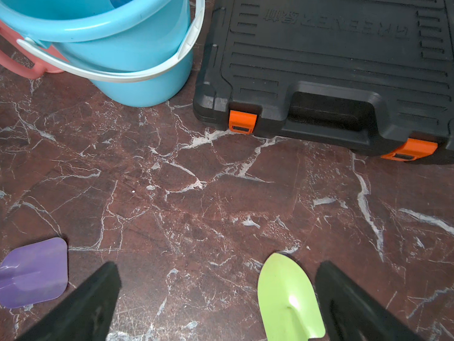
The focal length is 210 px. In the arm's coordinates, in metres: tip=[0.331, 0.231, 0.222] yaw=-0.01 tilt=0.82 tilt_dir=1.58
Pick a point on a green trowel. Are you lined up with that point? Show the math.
Green trowel: pixel (287, 302)
Spot straight below the gripper: (220, 249)
Gap right in the image ≈ 0.088 m
Gap up in the image ≈ -0.058 m
Image right, in the arm's axes = (cos(yaw), sin(yaw)) = (cos(-0.01), sin(-0.01)) = (1.000, -0.010)
Image up, in the arm's axes = (-sin(yaw), cos(yaw)) = (0.010, 1.000)
Move = gap right × image right + gap up × image up = 0.088 × (1.000, -0.010) + (-0.058) × (0.010, 1.000) = (0.087, -0.059) m
Goal = tip + move = (0.331, 0.231) + (0.087, -0.059) = (0.418, 0.172) m
Length of the move = √(0.087² + (-0.059)²) = 0.105 m
Lined up (within 0.02 m)? 0.105 ≥ 0.02, so no
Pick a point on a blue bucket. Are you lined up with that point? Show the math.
Blue bucket: pixel (127, 47)
Spot straight below the gripper: (220, 249)
Gap right in the image ≈ -0.096 m
Gap up in the image ≈ 0.185 m
Image right, in the arm's axes = (cos(yaw), sin(yaw)) = (cos(-0.01), sin(-0.01)) = (1.000, -0.010)
Image up, in the arm's axes = (-sin(yaw), cos(yaw)) = (0.010, 1.000)
Move = gap right × image right + gap up × image up = -0.096 × (1.000, -0.010) + 0.185 × (0.010, 1.000) = (-0.094, 0.186) m
Goal = tip + move = (0.331, 0.231) + (-0.094, 0.186) = (0.237, 0.417) m
Length of the move = √((-0.094)² + 0.186²) = 0.208 m
Lined up (within 0.02 m)? 0.208 ≥ 0.02, so no
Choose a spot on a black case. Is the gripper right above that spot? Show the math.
Black case: pixel (332, 54)
Spot straight below the gripper: (220, 249)
Gap right in the image ≈ 0.155 m
Gap up in the image ≈ 0.235 m
Image right, in the arm's axes = (cos(yaw), sin(yaw)) = (cos(-0.01), sin(-0.01)) = (1.000, -0.010)
Image up, in the arm's axes = (-sin(yaw), cos(yaw)) = (0.010, 1.000)
Move = gap right × image right + gap up × image up = 0.155 × (1.000, -0.010) + 0.235 × (0.010, 1.000) = (0.157, 0.233) m
Goal = tip + move = (0.331, 0.231) + (0.157, 0.233) = (0.488, 0.464) m
Length of the move = √(0.157² + 0.233²) = 0.281 m
Lined up (within 0.02 m)? 0.281 ≥ 0.02, so no
